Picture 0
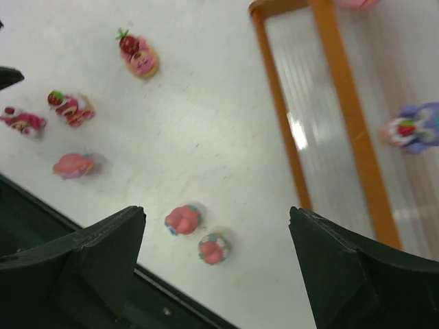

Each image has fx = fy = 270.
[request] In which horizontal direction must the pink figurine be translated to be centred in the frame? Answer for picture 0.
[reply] Right.
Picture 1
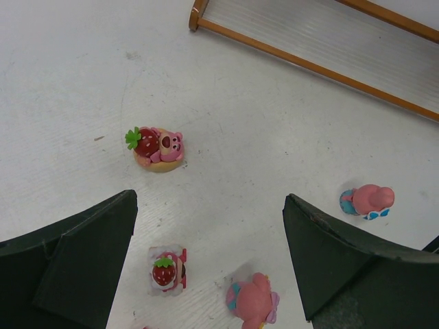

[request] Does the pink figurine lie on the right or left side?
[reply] Right.
